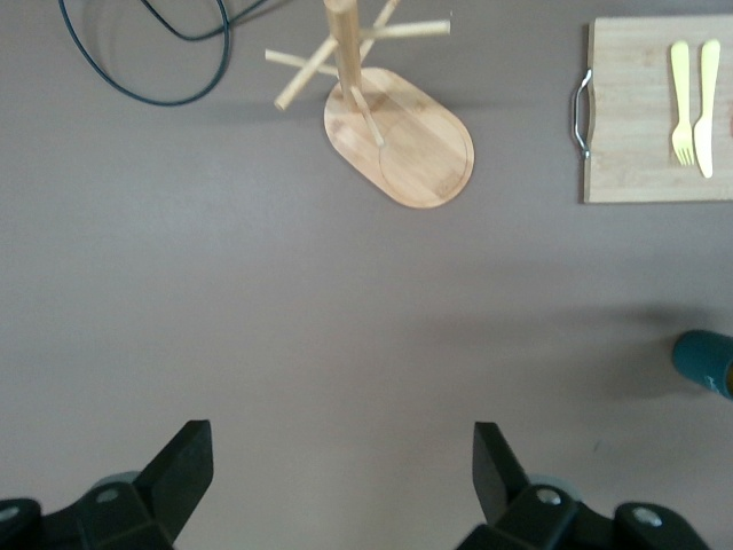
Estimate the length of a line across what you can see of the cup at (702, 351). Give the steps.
True span: about 7.8 cm
Endpoints: (702, 330), (702, 385)
Span in the image = 385 - 330 = 55 px
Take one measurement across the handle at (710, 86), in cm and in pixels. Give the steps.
True span: about 9.6 cm
Endpoints: (710, 40), (710, 117)
Span in the image = 117 - 40 = 77 px
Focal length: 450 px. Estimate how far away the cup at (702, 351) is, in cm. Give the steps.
Distance from the camera = focal length * true span / span in the image = 450 * 7.8 / 55 = 63.8 cm
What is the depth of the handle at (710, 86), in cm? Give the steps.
Distance from the camera = focal length * true span / span in the image = 450 * 9.6 / 77 = 56.1 cm
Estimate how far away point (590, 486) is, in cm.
66.6
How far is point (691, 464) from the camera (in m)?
0.663
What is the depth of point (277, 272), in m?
0.628
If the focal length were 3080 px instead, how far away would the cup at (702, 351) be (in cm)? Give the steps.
Distance from the camera = focal length * true span / span in the image = 3080 * 7.8 / 55 = 436.8 cm
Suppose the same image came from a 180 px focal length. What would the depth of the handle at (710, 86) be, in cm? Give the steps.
Distance from the camera = focal length * true span / span in the image = 180 * 9.6 / 77 = 22.4 cm
